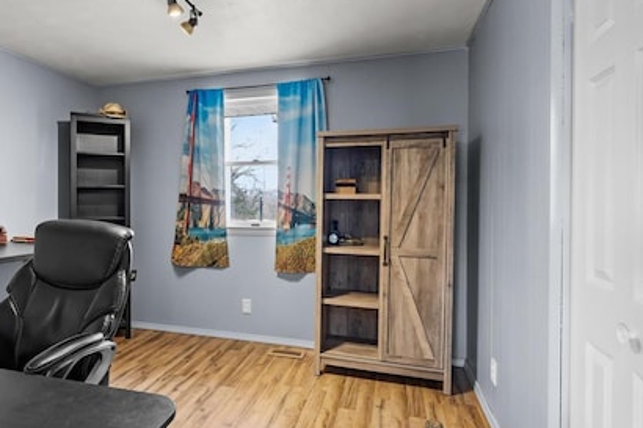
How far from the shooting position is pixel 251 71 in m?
3.65

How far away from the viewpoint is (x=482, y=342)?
2.96 m

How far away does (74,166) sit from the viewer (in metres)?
3.36

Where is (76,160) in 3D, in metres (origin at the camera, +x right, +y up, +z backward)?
(-2.24, 0.49, -3.41)

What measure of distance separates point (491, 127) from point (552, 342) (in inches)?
54.0

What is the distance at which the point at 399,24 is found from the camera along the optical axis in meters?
2.85

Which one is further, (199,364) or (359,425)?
(199,364)

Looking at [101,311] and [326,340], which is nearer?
[101,311]

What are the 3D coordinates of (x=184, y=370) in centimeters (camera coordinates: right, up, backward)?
(-105, -117, -305)

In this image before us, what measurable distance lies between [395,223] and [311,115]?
3.96 ft

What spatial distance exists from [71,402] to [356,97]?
3.10 meters

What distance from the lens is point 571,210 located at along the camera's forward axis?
153 cm

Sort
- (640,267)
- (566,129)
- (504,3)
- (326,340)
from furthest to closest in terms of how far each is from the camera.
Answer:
(326,340) > (504,3) > (566,129) > (640,267)

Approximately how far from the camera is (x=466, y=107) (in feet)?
11.2

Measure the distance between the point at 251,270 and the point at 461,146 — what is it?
207 cm

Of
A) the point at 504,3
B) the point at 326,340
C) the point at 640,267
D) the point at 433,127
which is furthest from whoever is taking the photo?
the point at 326,340

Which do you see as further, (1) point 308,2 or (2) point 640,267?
(1) point 308,2

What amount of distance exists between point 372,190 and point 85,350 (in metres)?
2.51

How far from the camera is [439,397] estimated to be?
2.94 metres

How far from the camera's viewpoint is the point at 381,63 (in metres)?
3.48

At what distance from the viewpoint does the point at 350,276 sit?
3528mm

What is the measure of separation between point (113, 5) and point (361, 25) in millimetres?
1654

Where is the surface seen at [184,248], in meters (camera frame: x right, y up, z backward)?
(-1.33, -0.32, -3.79)
